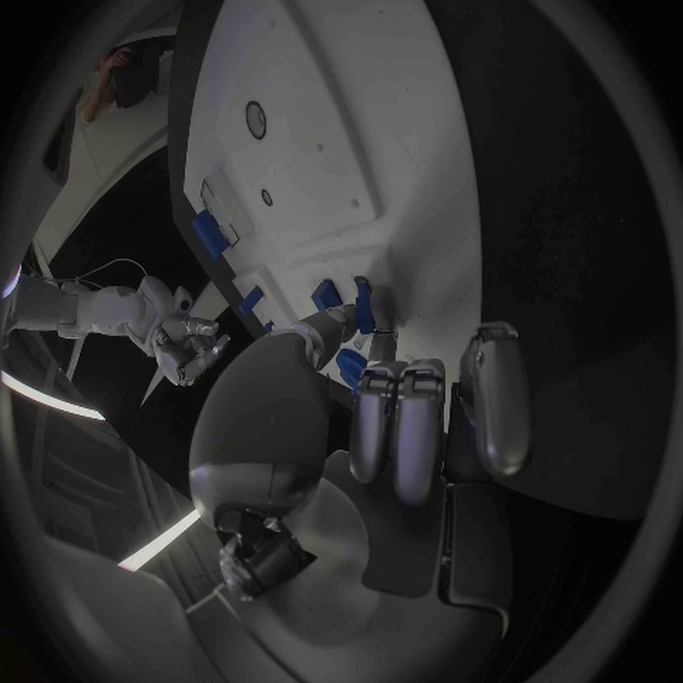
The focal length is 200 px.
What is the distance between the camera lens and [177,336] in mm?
276

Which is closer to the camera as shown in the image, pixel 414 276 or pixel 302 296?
pixel 414 276

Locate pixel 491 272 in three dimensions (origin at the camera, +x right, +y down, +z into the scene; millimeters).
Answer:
(81, -32, 87)

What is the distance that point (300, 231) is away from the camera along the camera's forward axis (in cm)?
13.9

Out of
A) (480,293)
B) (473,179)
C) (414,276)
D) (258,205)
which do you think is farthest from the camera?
(258,205)

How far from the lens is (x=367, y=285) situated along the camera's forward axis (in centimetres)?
13.3

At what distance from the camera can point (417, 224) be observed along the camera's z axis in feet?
0.309

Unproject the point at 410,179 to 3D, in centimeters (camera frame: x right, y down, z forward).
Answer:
(3.2, -6.5, 8.1)

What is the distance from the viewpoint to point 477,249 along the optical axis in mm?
82

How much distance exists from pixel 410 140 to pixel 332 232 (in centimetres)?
6.9

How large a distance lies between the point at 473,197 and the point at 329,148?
0.242 feet

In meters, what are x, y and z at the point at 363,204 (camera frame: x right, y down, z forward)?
(0.010, -0.061, 0.095)

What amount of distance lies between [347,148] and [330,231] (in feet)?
0.160

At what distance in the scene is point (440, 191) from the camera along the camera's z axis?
76 mm

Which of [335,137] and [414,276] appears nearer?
[335,137]

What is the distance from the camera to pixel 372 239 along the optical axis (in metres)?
0.118

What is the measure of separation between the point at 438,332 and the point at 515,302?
0.058 metres

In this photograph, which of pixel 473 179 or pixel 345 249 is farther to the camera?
pixel 345 249

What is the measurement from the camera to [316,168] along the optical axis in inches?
3.71

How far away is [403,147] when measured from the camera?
72mm

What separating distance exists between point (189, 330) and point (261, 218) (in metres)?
0.241

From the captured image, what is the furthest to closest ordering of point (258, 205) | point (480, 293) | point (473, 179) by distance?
point (258, 205) > point (480, 293) > point (473, 179)

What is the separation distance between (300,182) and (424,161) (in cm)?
7.6
